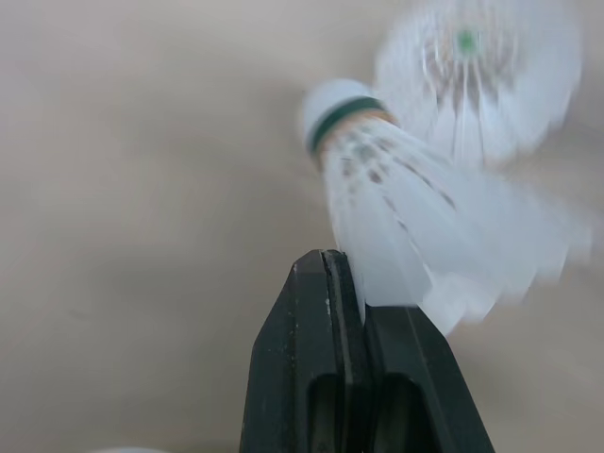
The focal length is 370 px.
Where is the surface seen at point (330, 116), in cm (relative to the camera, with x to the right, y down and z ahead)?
(0.9, -3.3, 11.1)

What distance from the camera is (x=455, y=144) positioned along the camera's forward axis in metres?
0.143

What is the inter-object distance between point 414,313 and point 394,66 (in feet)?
0.376

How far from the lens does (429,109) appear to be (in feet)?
0.473

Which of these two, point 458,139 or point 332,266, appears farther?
point 458,139

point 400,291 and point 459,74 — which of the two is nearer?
point 400,291

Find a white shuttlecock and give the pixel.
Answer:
(396,198)

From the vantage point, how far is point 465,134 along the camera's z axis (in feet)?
0.467

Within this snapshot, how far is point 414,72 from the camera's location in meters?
0.144

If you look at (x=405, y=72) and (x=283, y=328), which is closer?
(x=283, y=328)

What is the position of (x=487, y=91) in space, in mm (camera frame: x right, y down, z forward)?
(72, -53, 142)

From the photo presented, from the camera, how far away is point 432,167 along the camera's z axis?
97 mm

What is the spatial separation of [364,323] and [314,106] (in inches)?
3.09

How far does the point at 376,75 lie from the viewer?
0.158 metres

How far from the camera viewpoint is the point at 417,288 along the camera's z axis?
0.224 feet

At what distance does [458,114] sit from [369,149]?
6.5cm

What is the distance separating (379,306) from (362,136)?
53 mm

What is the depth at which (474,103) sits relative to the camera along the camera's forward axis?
141mm
